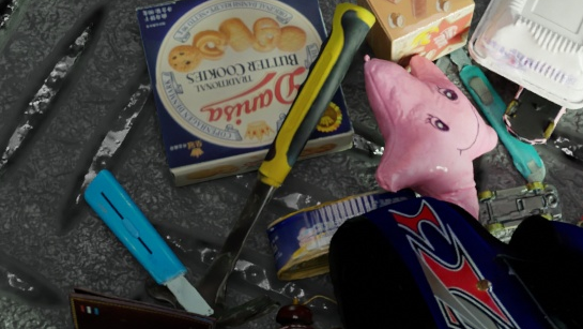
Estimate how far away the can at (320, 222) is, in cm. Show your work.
Edge pixels: (267, 234), (416, 196)
Actual size across the view ~ 14.5 cm
Apparent size = sqrt((416 - 267)**2 + (234 - 196)**2) = 154 px
Focal length ~ 980 px
Depth = focal length * actual size / apparent size = 980 * 14.5 / 154 = 92.3 cm
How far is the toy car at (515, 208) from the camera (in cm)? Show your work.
Edge pixels: (479, 218), (560, 204)
Actual size across the view ~ 8.2 cm
Apparent size = sqrt((560 - 479)**2 + (218 - 204)**2) = 82 px
Depth = focal length * actual size / apparent size = 980 * 8.2 / 82 = 98.0 cm
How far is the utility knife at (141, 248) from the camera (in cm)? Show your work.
Edge pixels: (95, 175), (207, 315)
Actual size across the view ~ 16.2 cm
Apparent size = sqrt((207 - 95)**2 + (315 - 175)**2) = 179 px
Depth = focal length * actual size / apparent size = 980 * 16.2 / 179 = 88.7 cm
